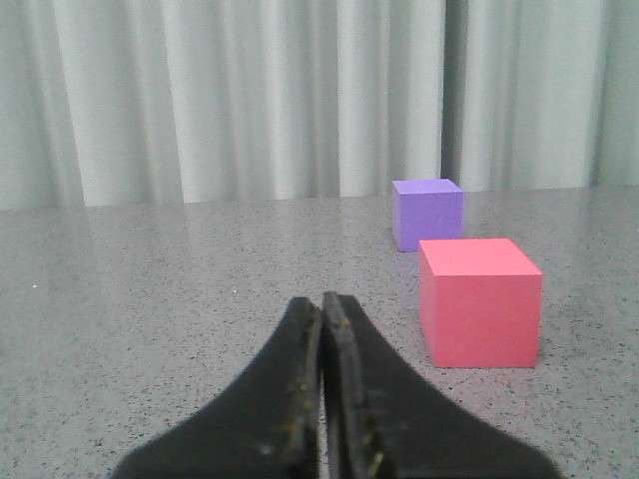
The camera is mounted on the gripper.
From the image, the width of the red-pink cube at (480, 284) is estimated at 75 mm.
The red-pink cube at (480, 284) has a depth from the camera of 278 mm.
The distance between the lens and the purple cube at (426, 205) is 472 mm.
The real-world distance between the red-pink cube at (480, 284) and the purple cube at (426, 205) is approximately 201 mm.
